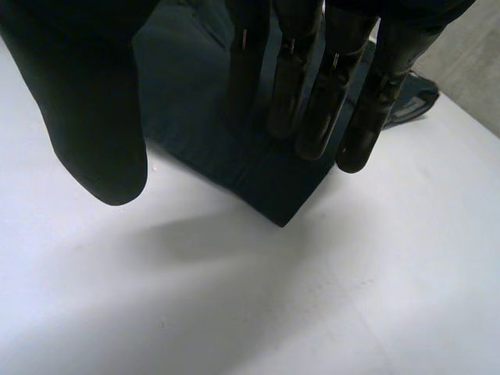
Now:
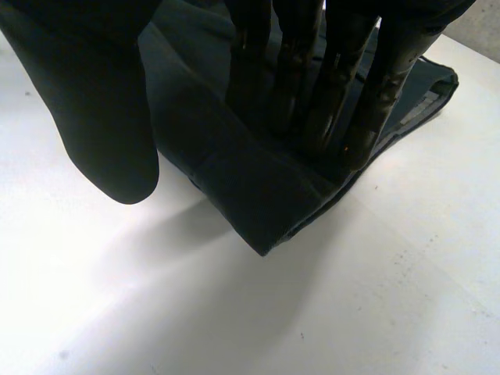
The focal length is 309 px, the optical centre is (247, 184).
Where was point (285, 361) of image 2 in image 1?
[128, 344]
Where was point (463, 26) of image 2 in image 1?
[484, 106]
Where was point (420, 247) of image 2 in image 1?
[346, 285]
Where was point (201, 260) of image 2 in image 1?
[94, 219]
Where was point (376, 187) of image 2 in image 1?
[324, 214]
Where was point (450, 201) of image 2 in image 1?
[401, 253]
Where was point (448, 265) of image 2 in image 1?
[370, 312]
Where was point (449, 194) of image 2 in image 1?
[404, 246]
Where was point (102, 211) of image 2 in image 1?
[20, 147]
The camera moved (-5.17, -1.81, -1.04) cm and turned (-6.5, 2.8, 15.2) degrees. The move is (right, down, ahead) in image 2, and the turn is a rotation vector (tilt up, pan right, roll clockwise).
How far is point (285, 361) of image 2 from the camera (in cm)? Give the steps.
In image 1: (128, 344)
Lens distortion: small
Without the rotation = (128, 344) rotated by (6.5, -2.8, -15.2) degrees = (158, 330)
Disparity in x = 158 - 285 = -127 px
Pixels from centre = 158 - 247 = -89 px
Depth = (focal length × move right - pixels from centre × move ahead) / disparity = (309 × (-5.17) - (-89) × (-1.04)) / (-127) = (-1597.53 - 92.56) / (-127) = -1690.09 / (-127) = 13.3 cm
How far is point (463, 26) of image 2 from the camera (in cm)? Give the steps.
In image 1: (484, 106)
Lens distortion: small
Without the rotation = (484, 106) rotated by (6.5, -2.8, -15.2) degrees = (438, 12)
Disparity in x = 438 - 463 = -25 px
Pixels from centre = 438 - 247 = 191 px
Depth = (focal length × move right - pixels from centre × move ahead) / disparity = (309 × (-5.17) - 191 × (-1.04)) / (-25) = (-1597.53 - (-198.64)) / (-25) = -1398.89 / (-25) = 56.0 cm
